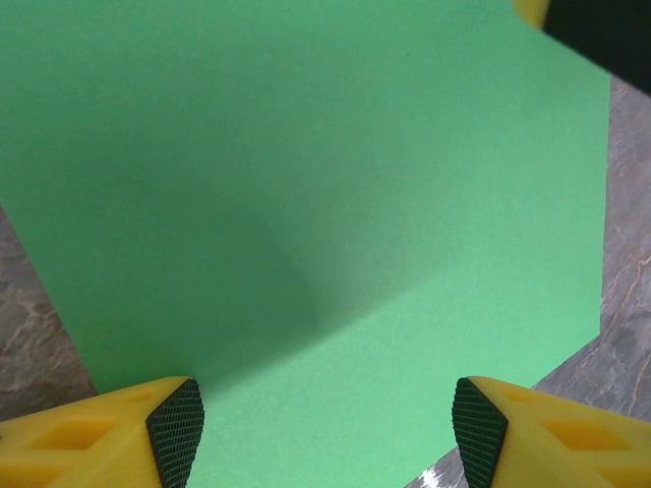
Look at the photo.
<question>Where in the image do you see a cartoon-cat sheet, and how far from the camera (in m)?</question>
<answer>I don't see a cartoon-cat sheet.</answer>
<question>0.17 meters — is the sheet located at column 306, row 183 closer than that to the camera?</question>
<answer>yes</answer>
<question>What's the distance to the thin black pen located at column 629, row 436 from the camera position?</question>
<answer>I don't see a thin black pen.</answer>
<question>Guess how far the spot at column 591, row 48 is from the lens.</question>
<answer>0.068 meters</answer>
